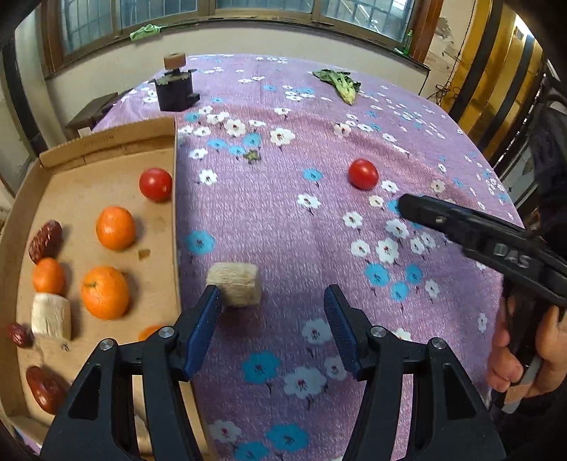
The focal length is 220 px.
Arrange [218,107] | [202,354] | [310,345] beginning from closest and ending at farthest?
1. [202,354]
2. [310,345]
3. [218,107]

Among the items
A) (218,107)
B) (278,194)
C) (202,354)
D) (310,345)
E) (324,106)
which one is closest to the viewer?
(202,354)

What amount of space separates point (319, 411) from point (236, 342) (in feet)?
0.242

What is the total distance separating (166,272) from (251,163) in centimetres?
13.5

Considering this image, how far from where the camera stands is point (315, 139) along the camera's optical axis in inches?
9.36

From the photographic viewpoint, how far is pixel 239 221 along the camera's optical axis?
0.178 metres

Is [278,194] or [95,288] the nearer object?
[95,288]

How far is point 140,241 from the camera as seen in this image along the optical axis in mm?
152

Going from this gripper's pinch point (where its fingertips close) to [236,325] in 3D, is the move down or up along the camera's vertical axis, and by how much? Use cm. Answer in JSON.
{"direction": "down", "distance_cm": 2.6}

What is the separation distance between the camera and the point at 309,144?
0.767ft

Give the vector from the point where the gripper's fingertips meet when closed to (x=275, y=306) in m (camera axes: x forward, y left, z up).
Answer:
(0.013, -0.002, -0.015)

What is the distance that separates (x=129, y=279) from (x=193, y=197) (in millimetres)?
92

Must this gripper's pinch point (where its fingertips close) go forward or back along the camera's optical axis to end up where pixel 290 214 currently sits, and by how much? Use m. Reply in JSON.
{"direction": "forward", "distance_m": 0.056}

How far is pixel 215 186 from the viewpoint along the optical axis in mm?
196

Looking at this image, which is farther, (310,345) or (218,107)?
(218,107)

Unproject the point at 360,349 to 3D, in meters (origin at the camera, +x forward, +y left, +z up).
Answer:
(0.068, -0.033, -0.043)

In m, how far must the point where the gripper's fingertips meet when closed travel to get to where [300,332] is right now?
0.037

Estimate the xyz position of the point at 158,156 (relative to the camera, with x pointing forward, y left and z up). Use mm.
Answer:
(207, 125, 83)

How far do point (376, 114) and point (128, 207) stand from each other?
41.8cm

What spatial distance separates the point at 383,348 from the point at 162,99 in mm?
364

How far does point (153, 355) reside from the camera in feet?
0.198

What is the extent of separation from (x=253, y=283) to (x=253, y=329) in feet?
0.111

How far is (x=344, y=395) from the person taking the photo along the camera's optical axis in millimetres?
111

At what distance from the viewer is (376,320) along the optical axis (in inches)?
5.60

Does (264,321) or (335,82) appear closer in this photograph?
(264,321)

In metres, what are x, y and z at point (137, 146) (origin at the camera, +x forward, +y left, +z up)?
(0.200, 0.154, 0.098)

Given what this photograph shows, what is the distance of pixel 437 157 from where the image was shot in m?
0.293
